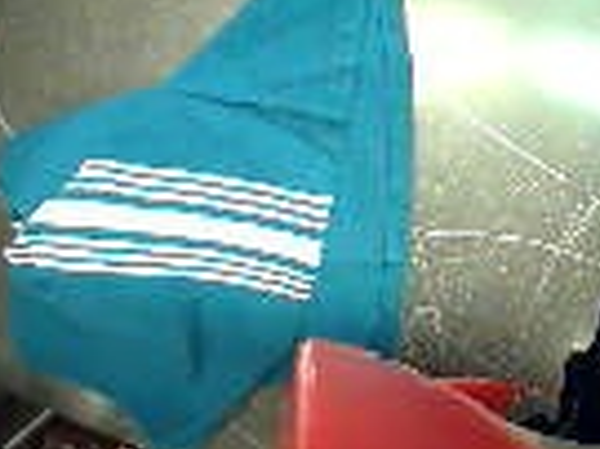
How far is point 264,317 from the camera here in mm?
220

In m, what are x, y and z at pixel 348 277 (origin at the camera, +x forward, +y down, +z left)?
(0.212, 0.032, -0.030)

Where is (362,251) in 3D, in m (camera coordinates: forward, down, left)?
(0.210, 0.015, -0.038)

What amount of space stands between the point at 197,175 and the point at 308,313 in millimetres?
116

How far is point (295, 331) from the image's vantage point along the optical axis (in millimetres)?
219

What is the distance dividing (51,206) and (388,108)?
25.9cm

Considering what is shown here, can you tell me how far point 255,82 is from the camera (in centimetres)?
21.0

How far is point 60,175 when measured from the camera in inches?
9.25

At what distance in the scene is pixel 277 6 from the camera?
0.643ft

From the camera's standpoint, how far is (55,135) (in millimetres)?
232

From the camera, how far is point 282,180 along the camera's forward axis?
21.8 cm

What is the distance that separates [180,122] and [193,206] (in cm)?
5.9

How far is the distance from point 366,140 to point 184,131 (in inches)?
4.58

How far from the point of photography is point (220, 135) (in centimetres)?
22.0

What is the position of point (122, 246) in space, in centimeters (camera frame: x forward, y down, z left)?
(22.9, 1.4, 12.8)

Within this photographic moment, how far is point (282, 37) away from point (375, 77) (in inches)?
2.39

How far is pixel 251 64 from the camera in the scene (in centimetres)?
20.8

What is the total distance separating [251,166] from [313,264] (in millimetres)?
73
